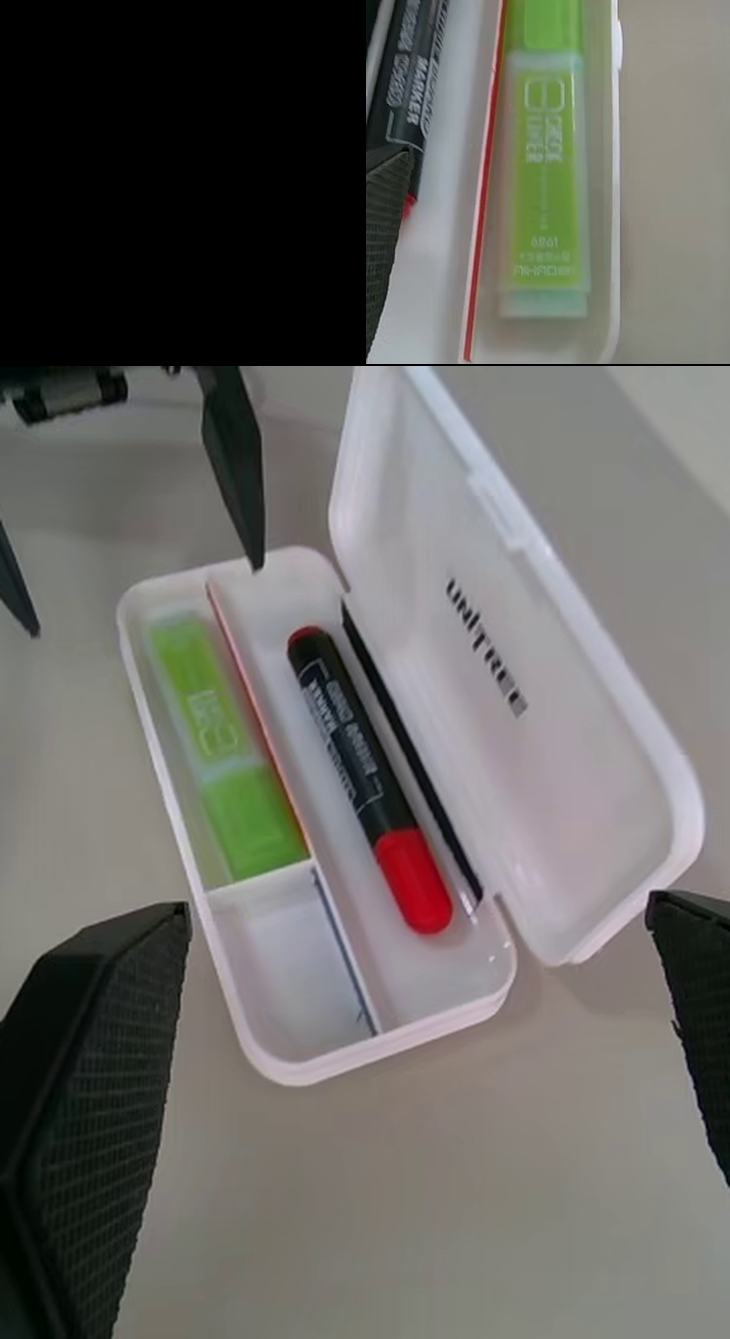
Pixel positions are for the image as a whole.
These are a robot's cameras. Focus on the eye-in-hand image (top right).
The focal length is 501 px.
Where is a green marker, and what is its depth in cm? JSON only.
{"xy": [546, 193], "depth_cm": 14.2}
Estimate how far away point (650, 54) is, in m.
0.167
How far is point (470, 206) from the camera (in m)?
0.142
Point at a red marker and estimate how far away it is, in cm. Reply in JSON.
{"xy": [413, 48], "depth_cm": 15.5}
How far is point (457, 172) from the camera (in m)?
0.147
